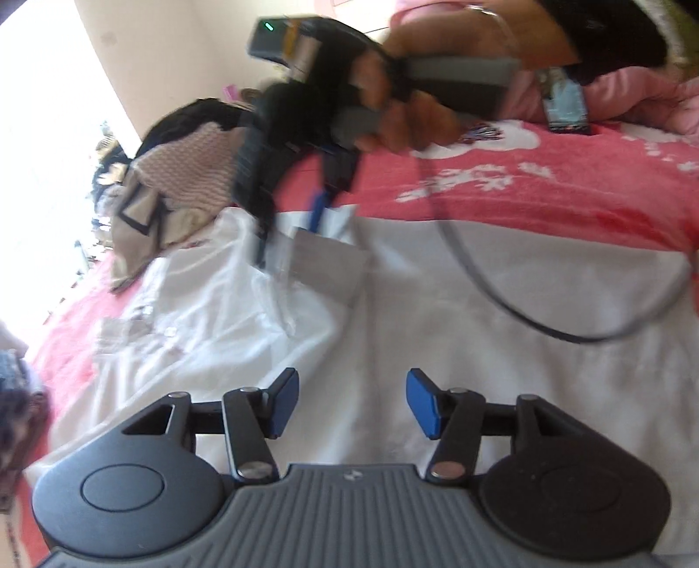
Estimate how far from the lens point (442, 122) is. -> 18.0 cm.
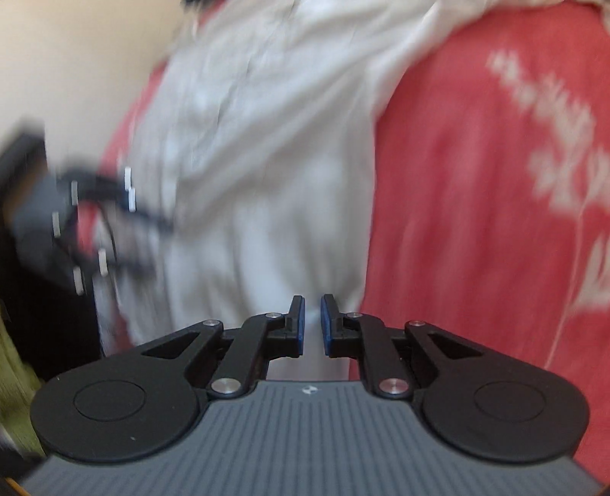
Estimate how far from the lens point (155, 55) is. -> 105.8 cm.
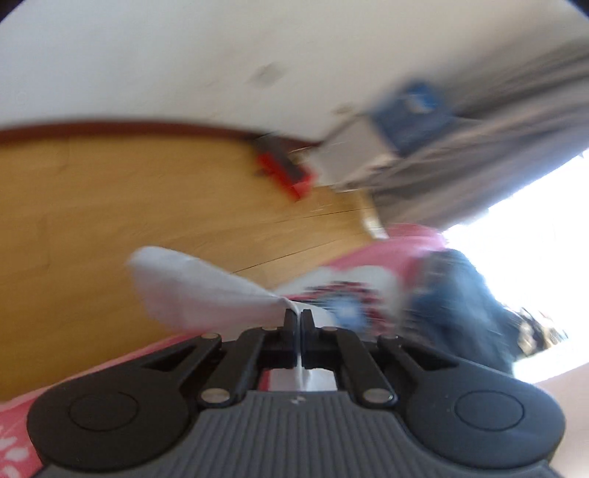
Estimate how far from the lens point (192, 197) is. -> 80.0 cm.
